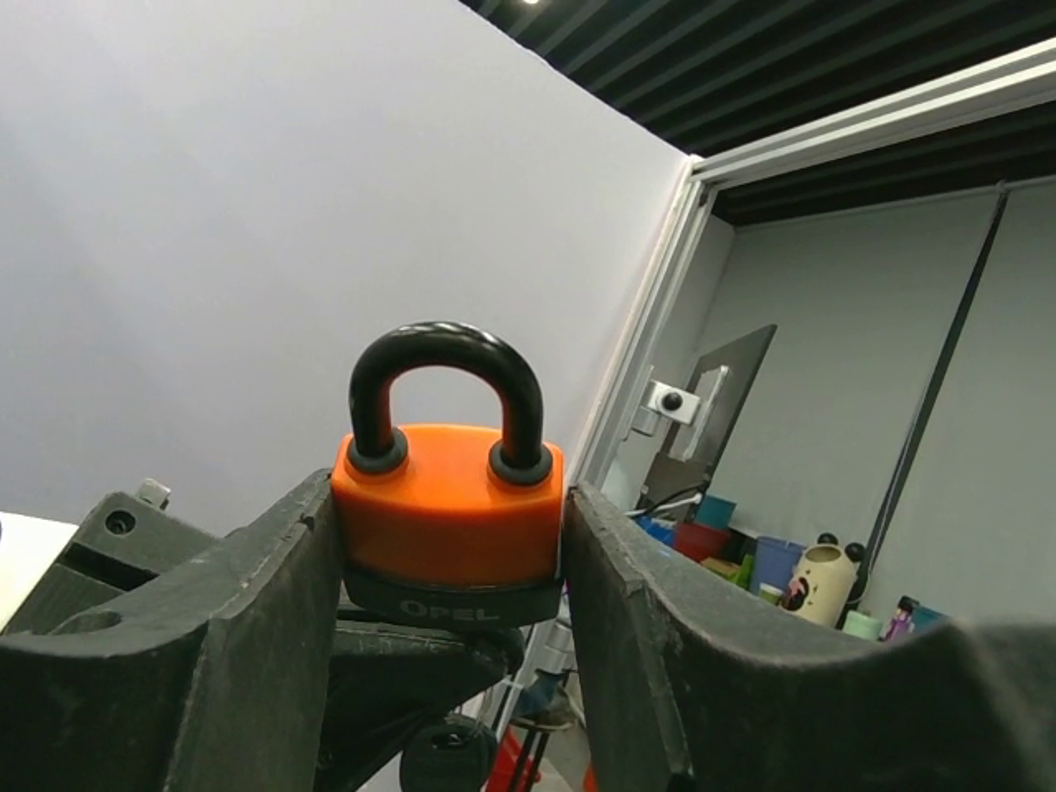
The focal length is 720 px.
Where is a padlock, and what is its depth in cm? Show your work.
Location: (444, 490)
Edges: (332, 476), (561, 476)
Apparent size = 561 − 332 = 229 px
Physical size ≈ 4.1 cm
Distance from the camera = focal length × physical size ÷ apparent size = 720 × 4.1 ÷ 229 = 12.9 cm
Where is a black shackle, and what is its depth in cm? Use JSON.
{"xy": [449, 345], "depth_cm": 10.9}
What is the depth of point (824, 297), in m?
3.242
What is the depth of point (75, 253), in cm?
68.7
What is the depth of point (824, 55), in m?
2.592
